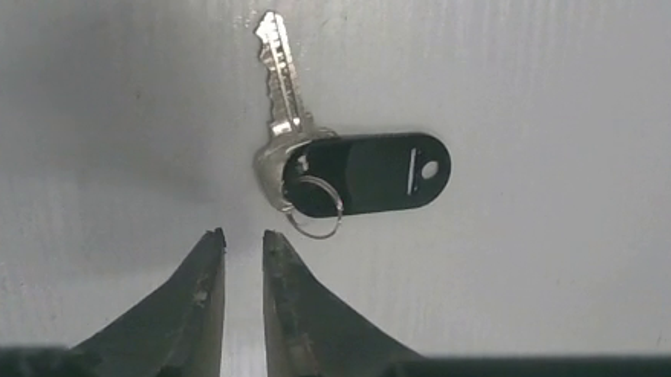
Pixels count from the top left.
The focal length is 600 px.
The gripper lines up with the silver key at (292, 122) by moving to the right.
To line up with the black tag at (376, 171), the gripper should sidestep right.
